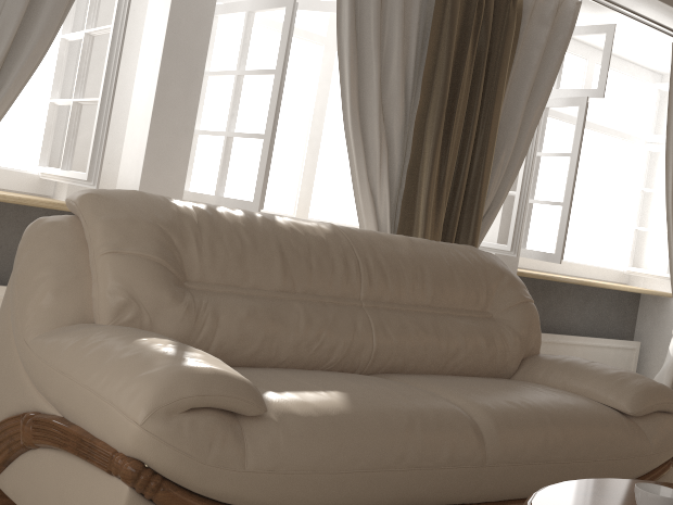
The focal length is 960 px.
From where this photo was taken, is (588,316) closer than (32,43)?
No

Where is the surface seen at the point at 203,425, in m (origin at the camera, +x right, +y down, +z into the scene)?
(-0.28, 0.37, 2.07)

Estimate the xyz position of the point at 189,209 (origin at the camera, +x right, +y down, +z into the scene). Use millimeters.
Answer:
(-432, -128, 2833)

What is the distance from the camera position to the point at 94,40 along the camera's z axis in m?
3.99

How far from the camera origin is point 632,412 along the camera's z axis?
3.11 metres

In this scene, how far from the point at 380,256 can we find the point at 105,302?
1023 millimetres

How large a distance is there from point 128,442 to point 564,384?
1791mm

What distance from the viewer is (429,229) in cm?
410

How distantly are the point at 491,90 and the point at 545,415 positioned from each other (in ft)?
6.36

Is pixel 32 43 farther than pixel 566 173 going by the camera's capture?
No

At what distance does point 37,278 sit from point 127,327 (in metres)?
0.36

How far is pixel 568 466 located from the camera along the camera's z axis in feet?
9.34

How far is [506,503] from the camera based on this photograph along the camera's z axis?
9.01 feet

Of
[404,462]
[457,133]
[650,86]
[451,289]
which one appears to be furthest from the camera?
[650,86]

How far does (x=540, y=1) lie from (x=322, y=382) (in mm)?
2762

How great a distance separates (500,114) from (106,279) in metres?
2.49

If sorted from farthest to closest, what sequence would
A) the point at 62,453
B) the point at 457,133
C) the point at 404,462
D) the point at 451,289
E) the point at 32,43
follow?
the point at 457,133
the point at 451,289
the point at 32,43
the point at 404,462
the point at 62,453

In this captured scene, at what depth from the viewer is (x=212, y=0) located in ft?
12.8

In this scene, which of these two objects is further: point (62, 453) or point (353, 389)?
point (353, 389)

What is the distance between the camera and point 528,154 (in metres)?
4.94

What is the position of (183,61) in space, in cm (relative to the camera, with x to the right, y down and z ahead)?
(-61, -77, 385)

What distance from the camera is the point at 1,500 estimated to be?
2620 mm

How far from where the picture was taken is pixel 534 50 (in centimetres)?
459
